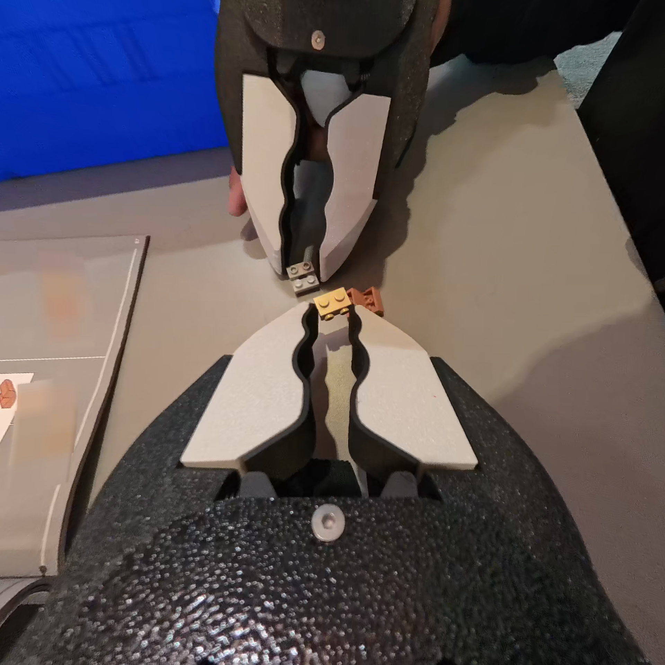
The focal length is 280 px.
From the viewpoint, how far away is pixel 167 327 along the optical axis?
6.61 inches

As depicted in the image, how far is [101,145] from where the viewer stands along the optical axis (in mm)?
199

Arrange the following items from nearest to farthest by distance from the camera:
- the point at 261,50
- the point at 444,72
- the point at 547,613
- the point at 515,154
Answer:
the point at 547,613 < the point at 261,50 < the point at 515,154 < the point at 444,72

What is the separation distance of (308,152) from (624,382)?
0.22 meters

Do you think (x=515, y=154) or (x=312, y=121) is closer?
(x=312, y=121)

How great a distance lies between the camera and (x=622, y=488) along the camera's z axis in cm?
13.3

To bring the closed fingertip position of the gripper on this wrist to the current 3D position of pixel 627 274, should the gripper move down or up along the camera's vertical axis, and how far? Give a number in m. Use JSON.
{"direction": "up", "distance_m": 0.025}

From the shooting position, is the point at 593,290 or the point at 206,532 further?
the point at 593,290

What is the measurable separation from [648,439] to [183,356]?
0.820ft

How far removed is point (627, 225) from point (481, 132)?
0.12 metres

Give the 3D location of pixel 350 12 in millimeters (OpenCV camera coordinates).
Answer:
(7, -125, 109)

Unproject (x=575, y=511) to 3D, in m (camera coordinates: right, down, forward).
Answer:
(0.114, 0.084, 0.131)

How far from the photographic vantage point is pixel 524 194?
0.644 feet

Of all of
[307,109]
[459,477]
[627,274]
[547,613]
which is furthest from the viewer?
[627,274]

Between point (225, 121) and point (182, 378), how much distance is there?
0.438ft

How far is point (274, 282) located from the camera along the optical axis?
17.7 centimetres

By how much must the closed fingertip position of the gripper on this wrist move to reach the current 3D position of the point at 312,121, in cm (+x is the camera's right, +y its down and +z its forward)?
(-1.0, -10.6, 1.2)

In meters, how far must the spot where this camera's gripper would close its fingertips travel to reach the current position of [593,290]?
0.16

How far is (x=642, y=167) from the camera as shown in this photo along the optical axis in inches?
7.07

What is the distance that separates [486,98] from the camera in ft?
0.76

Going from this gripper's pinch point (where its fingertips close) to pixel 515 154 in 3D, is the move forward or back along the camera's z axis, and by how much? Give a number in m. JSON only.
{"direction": "forward", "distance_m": 0.067}

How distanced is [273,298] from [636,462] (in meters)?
0.21

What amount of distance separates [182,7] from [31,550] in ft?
0.87

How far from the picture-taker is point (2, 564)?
0.12m

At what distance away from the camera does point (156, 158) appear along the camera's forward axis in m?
0.22

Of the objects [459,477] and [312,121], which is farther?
[312,121]

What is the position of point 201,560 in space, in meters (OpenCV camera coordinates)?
(-0.021, 0.036, 0.044)
